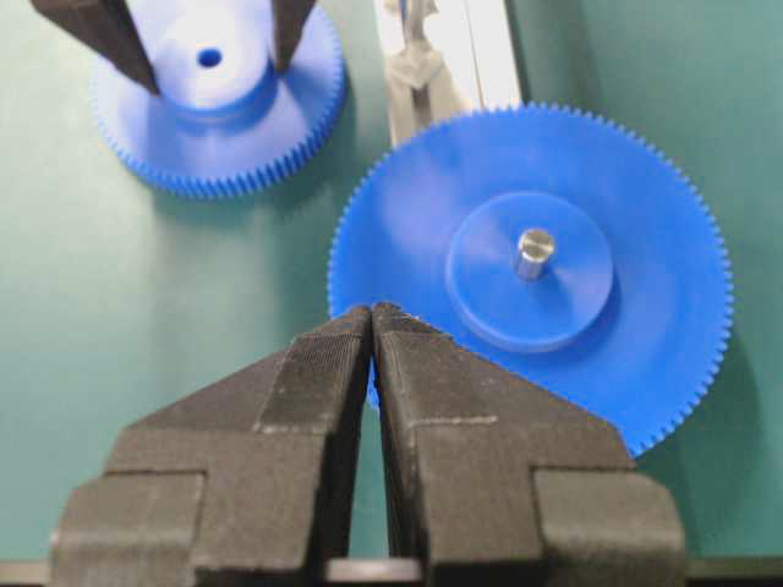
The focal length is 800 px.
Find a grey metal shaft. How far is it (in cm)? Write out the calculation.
Location: (536, 243)
Edge pixels: (518, 245), (546, 261)
Size in the image = √((546 − 518)² + (261 − 245)²) = 32 px
Actual size ≈ 1.1 cm
Distance from the camera = focal length × actual size / size in the image = 800 × 1.1 / 32 = 27.5 cm
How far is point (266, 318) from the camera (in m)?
0.349
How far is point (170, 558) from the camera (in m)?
0.068
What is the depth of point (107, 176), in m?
0.378
